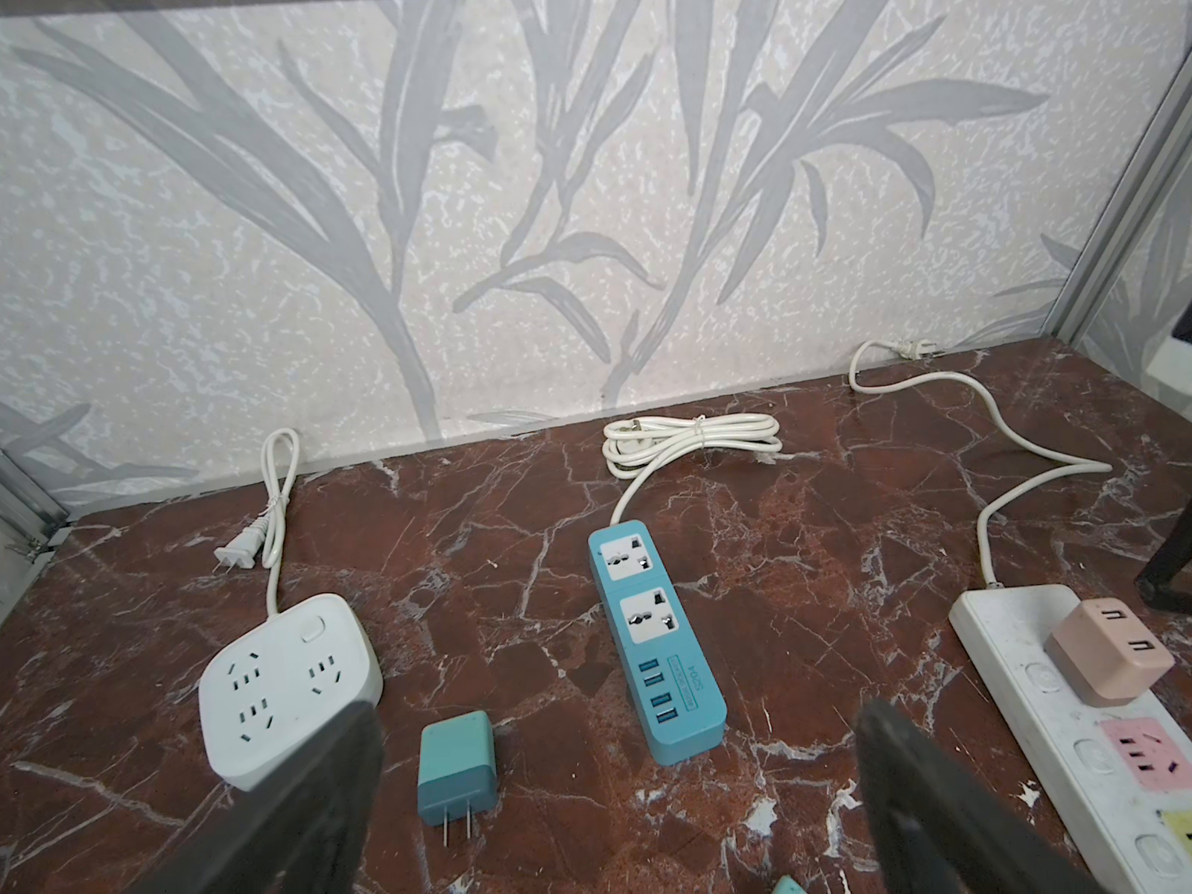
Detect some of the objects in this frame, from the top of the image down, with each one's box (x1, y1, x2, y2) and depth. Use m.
1. blue power strip: [589, 521, 727, 765]; 0.312 m
2. white square power strip: [198, 593, 384, 790]; 0.329 m
3. pink plug adapter: [1045, 597, 1174, 707]; 0.275 m
4. teal power adapter: [417, 710, 498, 841]; 0.291 m

